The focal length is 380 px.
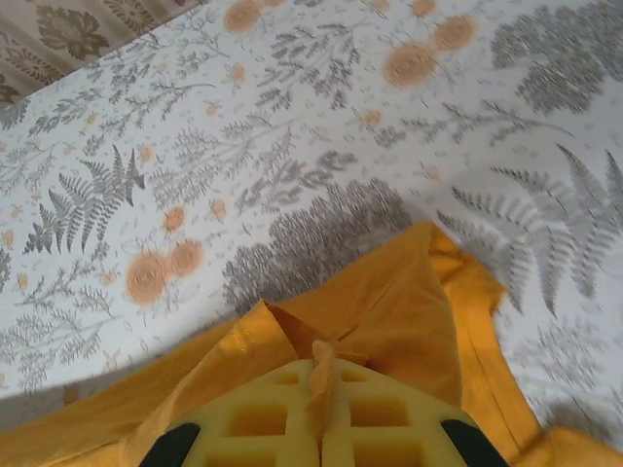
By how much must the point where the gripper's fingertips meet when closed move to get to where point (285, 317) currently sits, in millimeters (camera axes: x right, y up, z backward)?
(-17, -11, -117)

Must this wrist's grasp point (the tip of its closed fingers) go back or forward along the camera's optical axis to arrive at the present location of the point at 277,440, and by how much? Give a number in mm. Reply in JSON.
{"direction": "back", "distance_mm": 34}

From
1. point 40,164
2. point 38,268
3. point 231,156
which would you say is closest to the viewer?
point 231,156

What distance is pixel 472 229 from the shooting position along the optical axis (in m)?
0.25

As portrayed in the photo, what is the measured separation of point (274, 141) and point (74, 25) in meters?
0.28

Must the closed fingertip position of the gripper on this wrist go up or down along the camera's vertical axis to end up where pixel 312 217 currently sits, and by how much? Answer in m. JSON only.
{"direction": "up", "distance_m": 0.048}

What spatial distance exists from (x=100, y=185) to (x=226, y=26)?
0.20 metres

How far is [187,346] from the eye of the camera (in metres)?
0.29

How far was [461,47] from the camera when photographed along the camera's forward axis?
288 mm

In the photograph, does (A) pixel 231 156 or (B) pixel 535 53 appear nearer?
(B) pixel 535 53

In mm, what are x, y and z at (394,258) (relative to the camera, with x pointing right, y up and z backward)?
(52, -16, -246)

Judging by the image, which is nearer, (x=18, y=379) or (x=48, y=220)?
(x=18, y=379)

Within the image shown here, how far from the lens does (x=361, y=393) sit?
0.07 meters

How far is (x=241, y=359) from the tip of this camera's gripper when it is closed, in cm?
10.4

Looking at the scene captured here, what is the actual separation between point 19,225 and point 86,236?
99mm

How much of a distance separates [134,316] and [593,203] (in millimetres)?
352

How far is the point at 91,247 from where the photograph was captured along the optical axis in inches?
14.13

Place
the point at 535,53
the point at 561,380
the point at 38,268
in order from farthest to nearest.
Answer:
the point at 38,268 → the point at 535,53 → the point at 561,380

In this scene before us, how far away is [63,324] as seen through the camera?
13.66 inches

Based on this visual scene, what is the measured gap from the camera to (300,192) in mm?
303

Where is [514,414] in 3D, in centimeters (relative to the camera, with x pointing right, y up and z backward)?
(11.6, -10.6, -21.9)

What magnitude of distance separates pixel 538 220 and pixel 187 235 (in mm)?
267

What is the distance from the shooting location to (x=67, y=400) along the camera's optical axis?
0.33m

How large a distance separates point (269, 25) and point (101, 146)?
20.8 cm

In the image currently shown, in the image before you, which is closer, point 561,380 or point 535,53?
point 561,380

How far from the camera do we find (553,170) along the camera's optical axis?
247 millimetres

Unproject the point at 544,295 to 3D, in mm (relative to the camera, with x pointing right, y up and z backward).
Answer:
(142, -38, -232)
